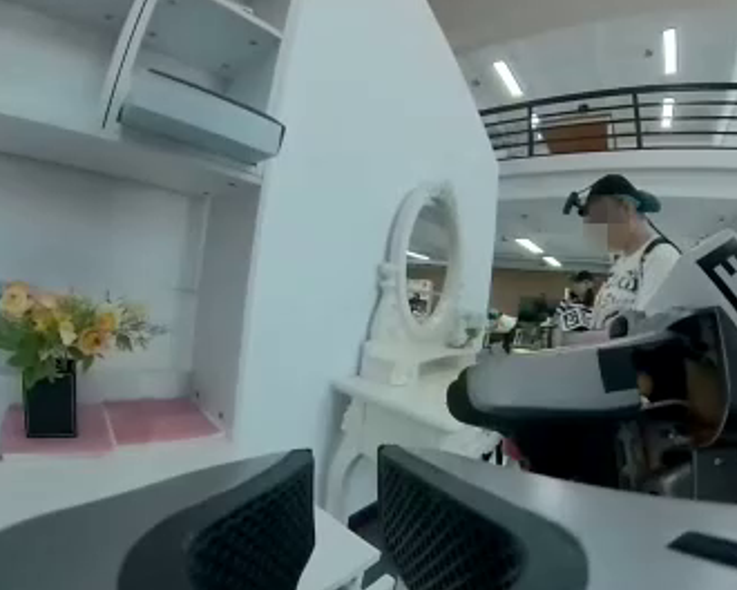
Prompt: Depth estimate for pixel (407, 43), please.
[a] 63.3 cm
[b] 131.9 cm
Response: b

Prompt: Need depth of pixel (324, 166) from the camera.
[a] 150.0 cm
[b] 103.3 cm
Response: b

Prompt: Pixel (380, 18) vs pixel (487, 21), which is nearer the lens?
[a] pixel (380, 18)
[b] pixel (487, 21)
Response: a

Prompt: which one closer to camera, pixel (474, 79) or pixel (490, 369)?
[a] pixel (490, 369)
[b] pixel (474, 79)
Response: a

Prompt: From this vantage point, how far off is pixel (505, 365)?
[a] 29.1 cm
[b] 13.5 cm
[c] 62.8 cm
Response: b

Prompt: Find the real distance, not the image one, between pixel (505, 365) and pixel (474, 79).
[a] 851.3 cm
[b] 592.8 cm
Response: b

